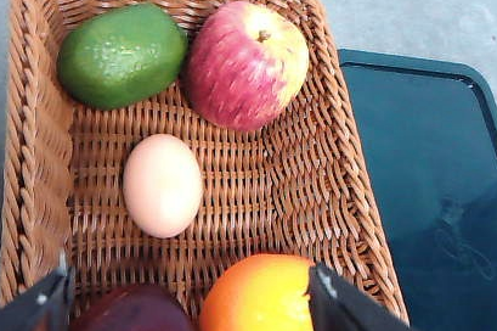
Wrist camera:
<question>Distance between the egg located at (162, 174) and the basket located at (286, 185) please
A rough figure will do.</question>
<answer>approx. 9 centimetres</answer>
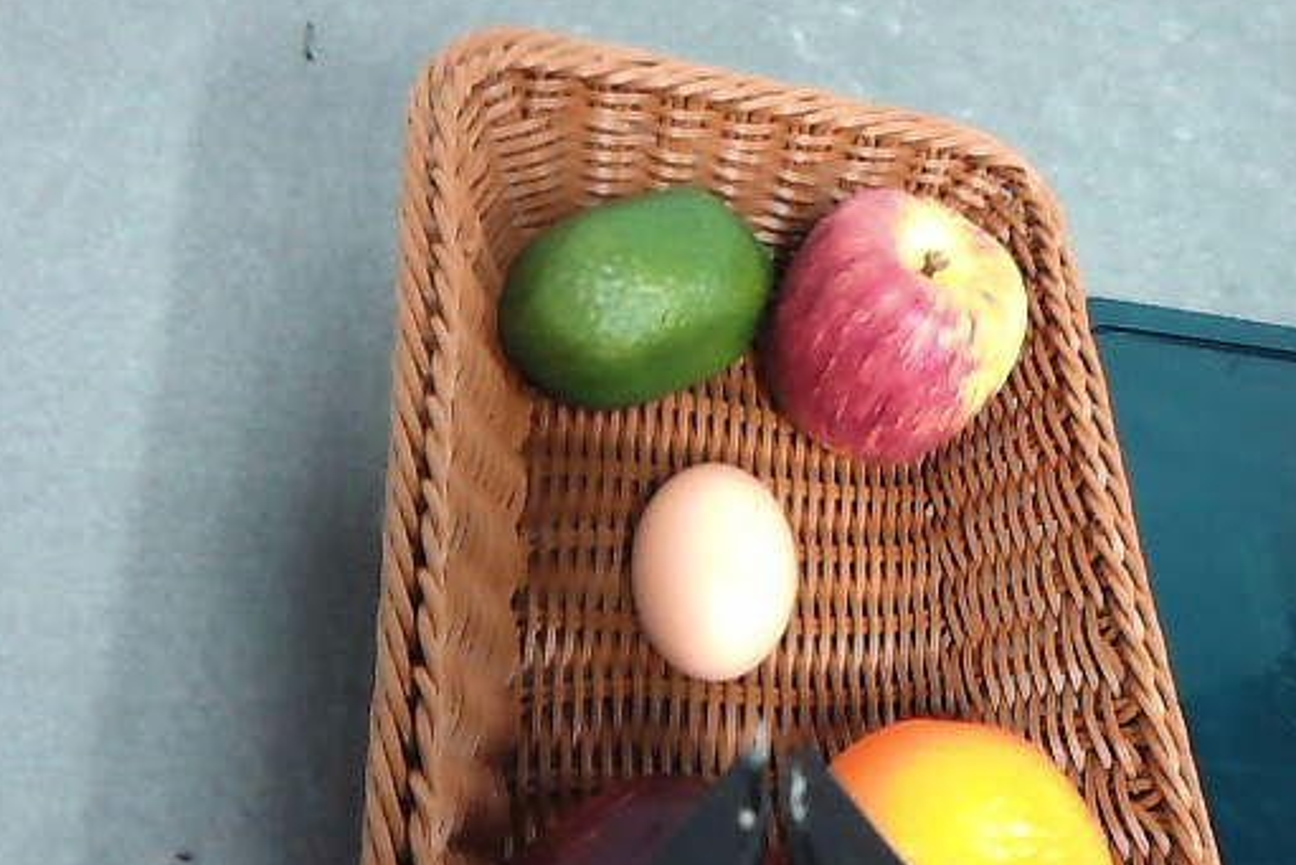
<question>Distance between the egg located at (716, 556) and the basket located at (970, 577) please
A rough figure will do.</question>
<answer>approx. 9 centimetres</answer>
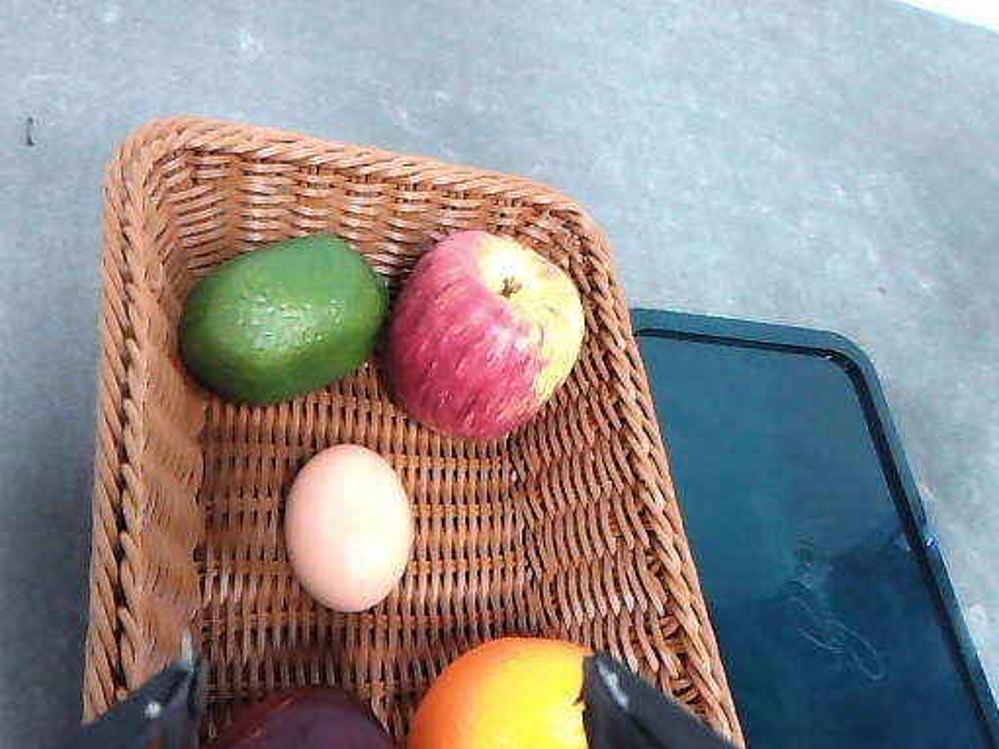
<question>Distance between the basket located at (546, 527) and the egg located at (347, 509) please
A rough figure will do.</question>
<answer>approx. 9 centimetres</answer>
